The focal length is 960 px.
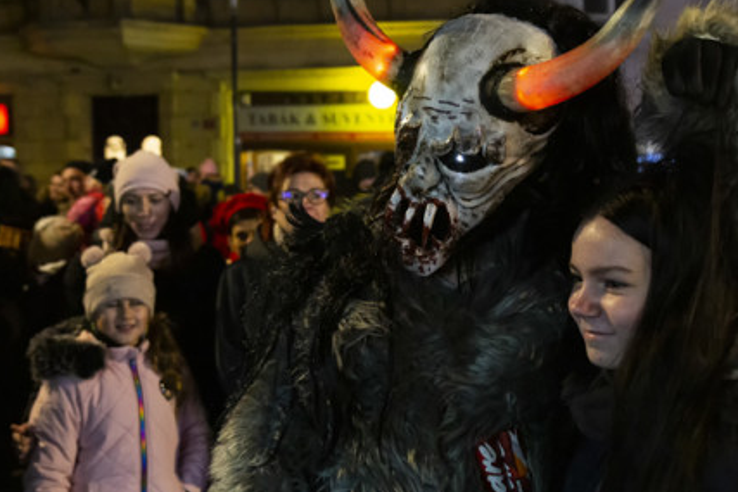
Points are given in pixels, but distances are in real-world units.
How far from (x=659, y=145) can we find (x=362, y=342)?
650 millimetres

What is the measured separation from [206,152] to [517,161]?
577 inches

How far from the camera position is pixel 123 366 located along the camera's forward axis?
343 centimetres

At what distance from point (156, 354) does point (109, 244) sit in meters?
0.98

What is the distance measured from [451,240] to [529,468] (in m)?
0.43

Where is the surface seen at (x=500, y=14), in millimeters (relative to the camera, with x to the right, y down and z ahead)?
(264, -464, 1901)

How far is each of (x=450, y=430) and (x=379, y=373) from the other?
0.18 m

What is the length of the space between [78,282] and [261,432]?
255 cm

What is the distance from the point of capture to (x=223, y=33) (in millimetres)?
16024

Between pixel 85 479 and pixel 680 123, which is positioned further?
pixel 85 479

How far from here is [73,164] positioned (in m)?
8.23

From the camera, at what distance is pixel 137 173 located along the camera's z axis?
4174 mm

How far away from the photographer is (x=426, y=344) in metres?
1.81

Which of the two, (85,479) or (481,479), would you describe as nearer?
(481,479)

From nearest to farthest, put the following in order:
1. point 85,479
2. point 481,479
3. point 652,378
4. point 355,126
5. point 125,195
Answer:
point 652,378, point 481,479, point 85,479, point 125,195, point 355,126

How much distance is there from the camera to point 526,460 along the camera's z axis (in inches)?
67.6

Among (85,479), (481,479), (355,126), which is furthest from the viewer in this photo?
(355,126)

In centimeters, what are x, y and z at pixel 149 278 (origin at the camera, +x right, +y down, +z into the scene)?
(-79, 12, 352)

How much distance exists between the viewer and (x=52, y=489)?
3249 millimetres

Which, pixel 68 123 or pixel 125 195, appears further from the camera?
pixel 68 123

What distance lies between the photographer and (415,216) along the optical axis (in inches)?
70.0

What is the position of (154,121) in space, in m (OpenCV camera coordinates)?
(-3.60, -2.10, 16.34)

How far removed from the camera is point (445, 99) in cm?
179
